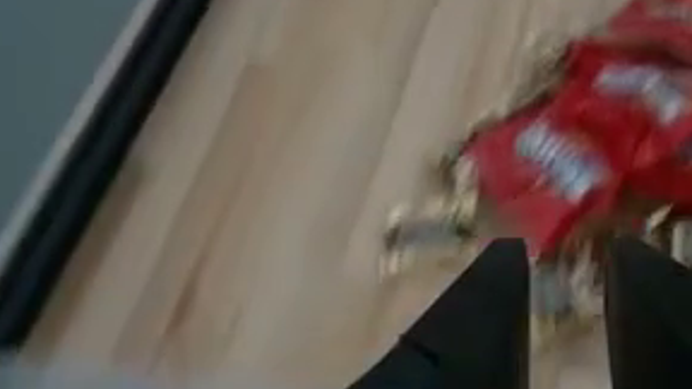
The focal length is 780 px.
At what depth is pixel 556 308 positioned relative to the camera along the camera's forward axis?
36.2cm

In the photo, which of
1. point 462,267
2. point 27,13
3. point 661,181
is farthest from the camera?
point 27,13

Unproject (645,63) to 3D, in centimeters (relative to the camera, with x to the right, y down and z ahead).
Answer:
(15.5, -6.8, 38.2)

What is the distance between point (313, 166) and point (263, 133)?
0.119 feet

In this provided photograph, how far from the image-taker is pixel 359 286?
39.8 cm

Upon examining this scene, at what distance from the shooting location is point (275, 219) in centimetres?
41.9

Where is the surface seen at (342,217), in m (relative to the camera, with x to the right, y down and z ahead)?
(0.000, 0.011, 0.414)

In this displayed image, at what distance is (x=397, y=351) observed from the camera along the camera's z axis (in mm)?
73

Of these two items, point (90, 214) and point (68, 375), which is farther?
point (90, 214)

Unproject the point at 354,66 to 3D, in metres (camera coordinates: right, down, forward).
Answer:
(0.006, -0.074, 0.451)

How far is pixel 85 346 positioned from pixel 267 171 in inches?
4.77

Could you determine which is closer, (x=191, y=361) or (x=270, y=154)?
(x=191, y=361)

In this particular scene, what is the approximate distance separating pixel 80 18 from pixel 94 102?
1.222m

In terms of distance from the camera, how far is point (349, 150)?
429 mm

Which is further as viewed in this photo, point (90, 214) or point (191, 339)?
point (90, 214)

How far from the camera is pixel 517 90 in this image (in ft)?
1.351

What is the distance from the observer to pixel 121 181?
0.441 m

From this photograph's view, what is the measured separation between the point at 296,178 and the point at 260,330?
81 millimetres

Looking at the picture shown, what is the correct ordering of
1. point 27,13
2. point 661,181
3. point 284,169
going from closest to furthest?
point 661,181
point 284,169
point 27,13

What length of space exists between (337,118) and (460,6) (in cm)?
10.3

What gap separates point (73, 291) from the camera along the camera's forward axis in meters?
0.420

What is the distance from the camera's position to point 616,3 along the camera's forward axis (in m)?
0.442

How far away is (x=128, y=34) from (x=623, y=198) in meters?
0.290
